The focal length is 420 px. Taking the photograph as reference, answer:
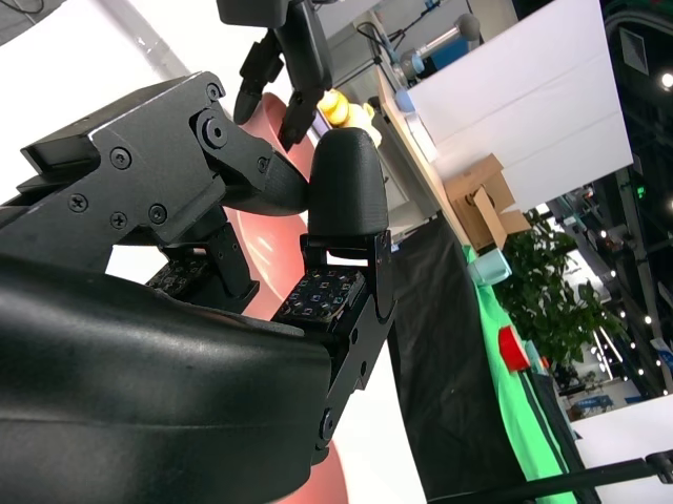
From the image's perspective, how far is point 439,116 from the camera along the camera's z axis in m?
1.899

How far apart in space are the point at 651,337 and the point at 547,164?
309.5cm

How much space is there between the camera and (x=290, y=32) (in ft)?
1.253

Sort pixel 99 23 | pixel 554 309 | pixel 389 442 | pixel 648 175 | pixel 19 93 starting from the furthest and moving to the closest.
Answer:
pixel 648 175, pixel 554 309, pixel 389 442, pixel 99 23, pixel 19 93

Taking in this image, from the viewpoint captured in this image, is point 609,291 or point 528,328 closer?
point 528,328

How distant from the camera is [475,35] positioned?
2.057 m

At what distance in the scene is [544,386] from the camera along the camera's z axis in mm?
1108

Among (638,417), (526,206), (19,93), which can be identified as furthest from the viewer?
(526,206)

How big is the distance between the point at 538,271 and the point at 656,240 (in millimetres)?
1583

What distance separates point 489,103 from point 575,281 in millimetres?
2027

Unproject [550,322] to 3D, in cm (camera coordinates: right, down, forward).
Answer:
(149.3, 48.3, 291.9)

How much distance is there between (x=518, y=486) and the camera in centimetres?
68.9

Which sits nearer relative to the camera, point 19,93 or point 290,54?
point 19,93

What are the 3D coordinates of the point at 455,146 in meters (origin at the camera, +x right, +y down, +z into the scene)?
(0.558, -0.521, 1.987)

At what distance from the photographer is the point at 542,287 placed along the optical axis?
3.031 metres

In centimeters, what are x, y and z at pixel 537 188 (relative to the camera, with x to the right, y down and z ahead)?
(103.0, -34.5, 214.4)

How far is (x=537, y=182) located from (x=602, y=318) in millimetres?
1318

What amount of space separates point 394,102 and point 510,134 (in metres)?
0.614

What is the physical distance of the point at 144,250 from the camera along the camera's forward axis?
10.76 inches

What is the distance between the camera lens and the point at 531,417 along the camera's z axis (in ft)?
2.568

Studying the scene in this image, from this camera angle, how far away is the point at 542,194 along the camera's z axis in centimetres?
216.8

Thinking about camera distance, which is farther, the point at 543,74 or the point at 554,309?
the point at 554,309

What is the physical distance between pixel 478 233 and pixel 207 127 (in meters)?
1.981
